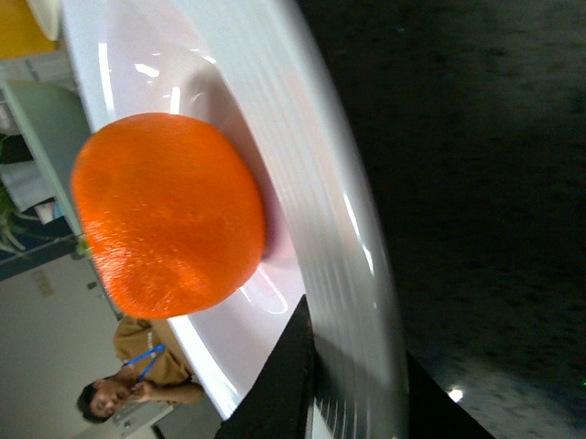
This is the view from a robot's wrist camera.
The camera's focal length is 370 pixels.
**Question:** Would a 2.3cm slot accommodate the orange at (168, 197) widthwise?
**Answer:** no

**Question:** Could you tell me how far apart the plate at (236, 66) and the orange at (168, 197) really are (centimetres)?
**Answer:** 5.9

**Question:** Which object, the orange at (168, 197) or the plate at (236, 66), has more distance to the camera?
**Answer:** orange

